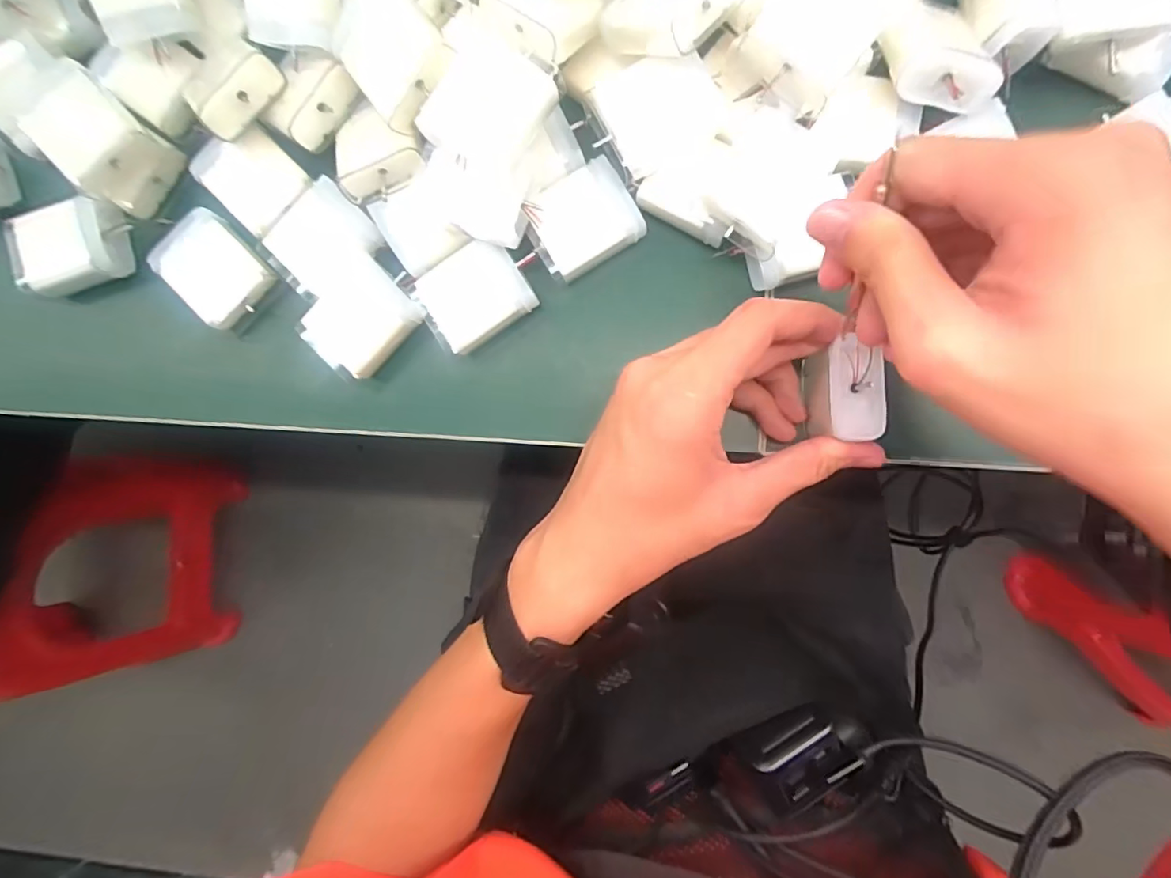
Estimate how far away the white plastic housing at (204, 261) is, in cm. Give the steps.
Edges: (173, 226), (255, 311)
Real span ≈ 6.0 cm
Span in pixels = √((255 - 173)² + (311 - 226)²) = 118 px
Focal length ≈ 560 px
Distance from the camera = focal length · real span / span in pixels = 560 · 6.0 / 118 = 28.5 cm
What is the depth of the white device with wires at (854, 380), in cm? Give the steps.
Edges: (852, 332), (858, 441)
Real span ≈ 4.3 cm
Span in pixels = √((858 - 852)² + (441 - 332)²) = 109 px
Distance from the camera = focal length · real span / span in pixels = 560 · 4.3 / 109 = 22.1 cm
